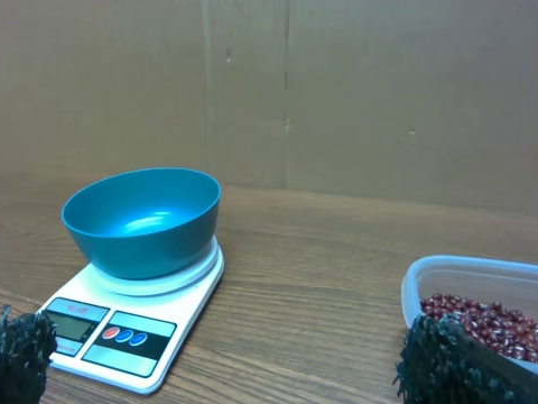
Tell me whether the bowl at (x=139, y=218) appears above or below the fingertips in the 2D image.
above

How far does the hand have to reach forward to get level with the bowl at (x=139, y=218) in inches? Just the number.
13.3

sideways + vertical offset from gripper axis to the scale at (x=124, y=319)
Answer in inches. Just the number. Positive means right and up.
(-4.0, -6.7)

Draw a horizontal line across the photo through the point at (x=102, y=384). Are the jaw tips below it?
no

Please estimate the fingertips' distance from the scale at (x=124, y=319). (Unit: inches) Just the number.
10.8

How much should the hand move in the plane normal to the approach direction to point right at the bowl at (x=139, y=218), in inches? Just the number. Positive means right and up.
(-4.7, -5.6)

